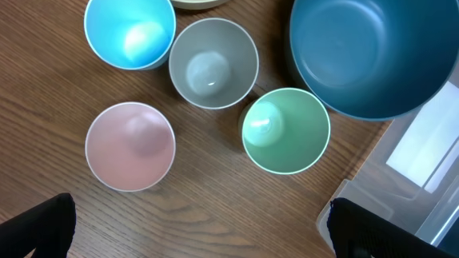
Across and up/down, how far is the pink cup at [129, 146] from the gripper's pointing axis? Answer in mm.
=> 84 left, then 88 down
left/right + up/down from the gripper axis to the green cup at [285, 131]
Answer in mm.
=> 94 right, then 78 down
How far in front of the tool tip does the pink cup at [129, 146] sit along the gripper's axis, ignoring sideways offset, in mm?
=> 177
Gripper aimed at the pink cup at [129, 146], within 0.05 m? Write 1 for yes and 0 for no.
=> 0
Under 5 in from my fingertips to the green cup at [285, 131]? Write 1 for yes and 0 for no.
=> 0
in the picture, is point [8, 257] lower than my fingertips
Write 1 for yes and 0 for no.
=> 1
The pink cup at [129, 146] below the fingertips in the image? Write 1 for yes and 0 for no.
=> 0
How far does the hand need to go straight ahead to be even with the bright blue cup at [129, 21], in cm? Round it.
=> 23
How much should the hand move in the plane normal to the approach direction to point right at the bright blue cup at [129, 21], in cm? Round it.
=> 8 left, then 4 up
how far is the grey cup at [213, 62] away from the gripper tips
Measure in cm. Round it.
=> 23
